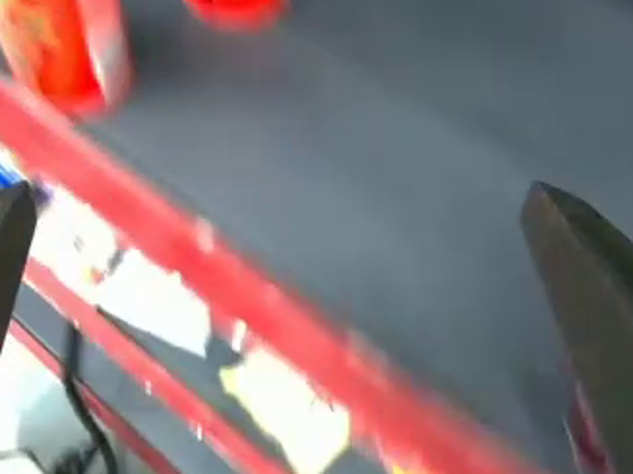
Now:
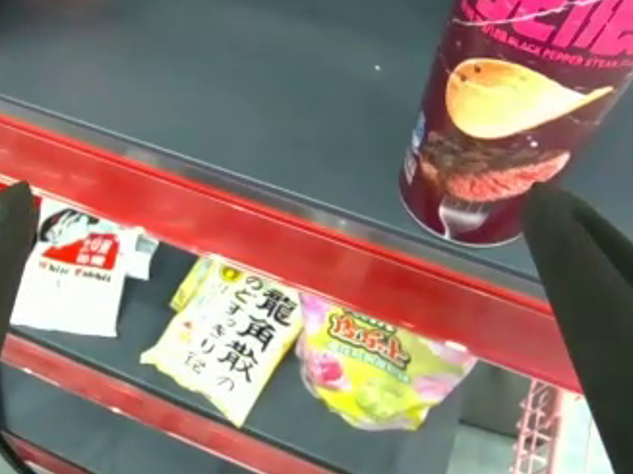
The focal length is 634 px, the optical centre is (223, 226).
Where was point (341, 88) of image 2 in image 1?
[524, 249]
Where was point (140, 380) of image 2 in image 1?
[218, 407]
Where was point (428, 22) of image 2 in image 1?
out of view
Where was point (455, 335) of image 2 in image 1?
out of view
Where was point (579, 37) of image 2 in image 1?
out of view
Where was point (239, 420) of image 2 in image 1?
out of view
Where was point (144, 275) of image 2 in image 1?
hidden
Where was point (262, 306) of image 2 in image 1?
hidden
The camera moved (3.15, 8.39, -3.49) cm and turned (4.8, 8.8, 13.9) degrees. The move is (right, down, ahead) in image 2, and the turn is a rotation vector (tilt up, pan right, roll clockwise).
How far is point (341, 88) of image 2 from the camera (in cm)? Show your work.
Same point in image 1: (524, 249)
Lens distortion: small
Corrected for the turn = (524, 249) rotated by (-4.8, -8.8, -13.9) degrees = (416, 241)
Disparity in y = 241 − 88 = 153 px
Pixels from centre = 241 − 226 = 15 px
Depth = (focal length × move down − pixels from centre × move ahead) ÷ disparity = (634 × 8.39 − 15 × (-3.49)) ÷ 153 = (5319.26 − (-52.35)) ÷ 153 = 5371.61 ÷ 153 = 35.1 cm
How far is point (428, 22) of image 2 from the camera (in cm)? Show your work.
Same point in image 1: out of view, so can't triangulate
Depth ≈ 38.7 cm
